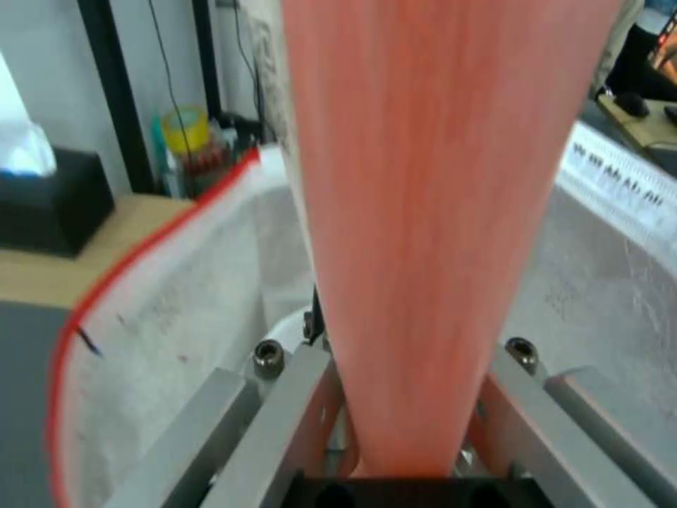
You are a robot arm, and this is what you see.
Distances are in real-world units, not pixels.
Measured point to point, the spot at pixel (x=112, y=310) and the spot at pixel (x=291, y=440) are 17.7 cm apart.
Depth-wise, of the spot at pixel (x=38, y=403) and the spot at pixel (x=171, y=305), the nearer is the spot at pixel (x=171, y=305).
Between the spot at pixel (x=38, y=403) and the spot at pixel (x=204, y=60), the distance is 101.4 cm.
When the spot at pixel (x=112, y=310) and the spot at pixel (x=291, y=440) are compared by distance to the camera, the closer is the spot at pixel (x=291, y=440).
